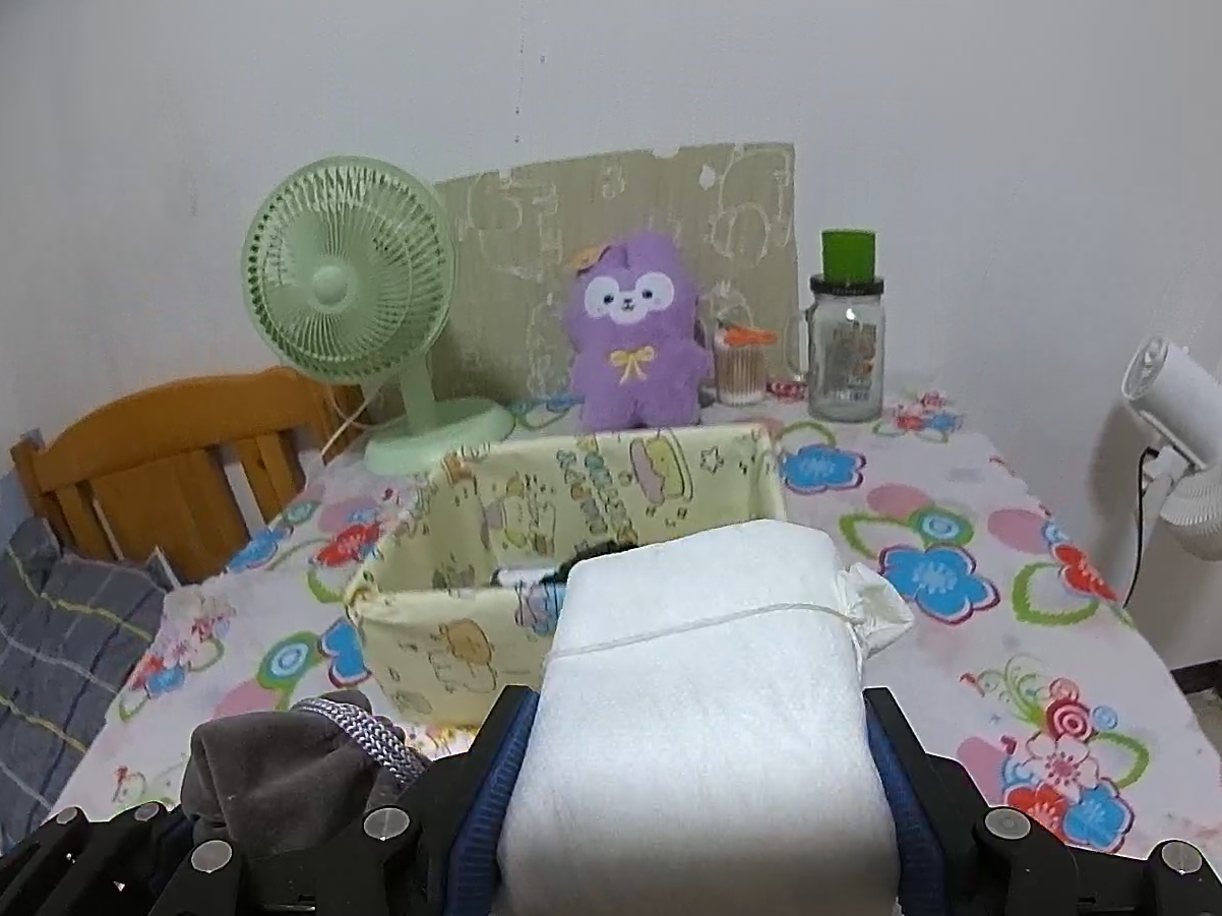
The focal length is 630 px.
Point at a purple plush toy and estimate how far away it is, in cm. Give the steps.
Position in the image: (642, 365)
Edge pixels: (569, 337), (695, 325)
Size in pixels = sqrt((695 - 569)**2 + (337 - 325)**2) = 127 px
Actual size ~ 12.6 cm
Depth = focal length * actual size / size in pixels = 630 * 12.6 / 127 = 62.5 cm
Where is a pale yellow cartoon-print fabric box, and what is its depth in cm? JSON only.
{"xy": [444, 635], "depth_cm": 23.8}
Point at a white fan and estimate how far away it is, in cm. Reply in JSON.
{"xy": [1218, 471], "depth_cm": 53.8}
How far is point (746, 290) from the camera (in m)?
0.663
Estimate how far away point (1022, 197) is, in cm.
58.5
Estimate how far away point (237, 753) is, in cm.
8.8
